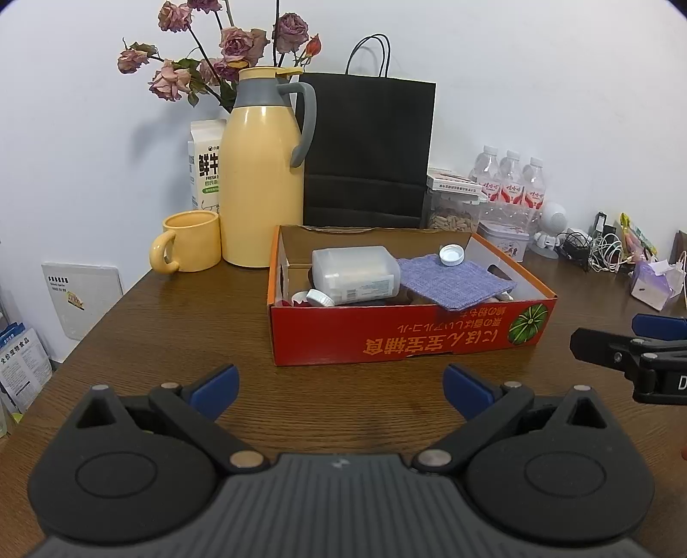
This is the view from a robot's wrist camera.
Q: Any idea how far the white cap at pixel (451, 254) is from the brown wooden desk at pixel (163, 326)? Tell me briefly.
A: Estimated: 359 millimetres.
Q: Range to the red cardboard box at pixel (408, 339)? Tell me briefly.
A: 308 millimetres, roughly.
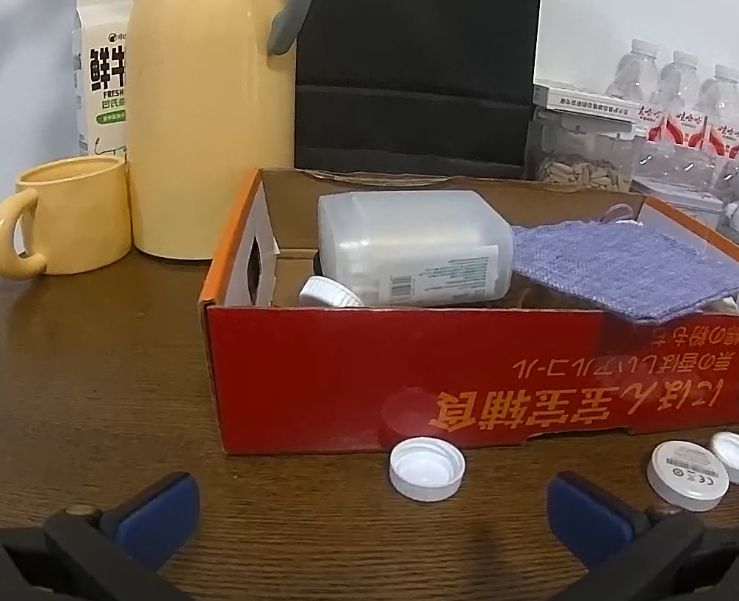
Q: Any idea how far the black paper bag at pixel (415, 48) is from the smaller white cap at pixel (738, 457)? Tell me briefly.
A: Estimated: 438 millimetres.
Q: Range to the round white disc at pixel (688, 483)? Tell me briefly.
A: 199 millimetres, roughly.
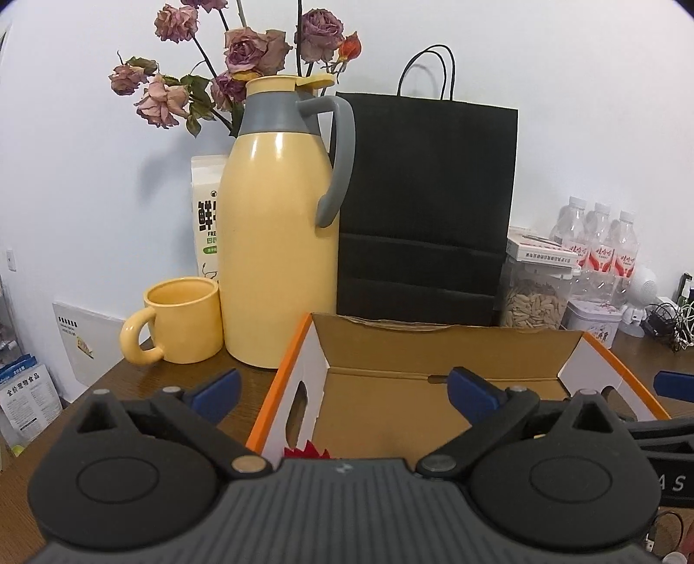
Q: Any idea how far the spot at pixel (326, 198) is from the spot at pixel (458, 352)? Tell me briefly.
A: Estimated: 209 millimetres.
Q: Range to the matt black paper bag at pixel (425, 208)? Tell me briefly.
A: 415 millimetres, roughly.
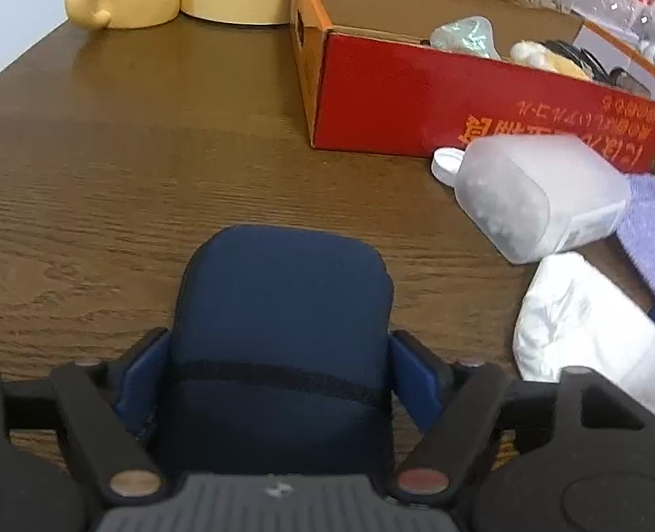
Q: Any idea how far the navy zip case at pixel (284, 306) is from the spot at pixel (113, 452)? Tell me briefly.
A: Estimated: 70 millimetres.
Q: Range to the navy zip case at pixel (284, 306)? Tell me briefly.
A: 131 millimetres, roughly.
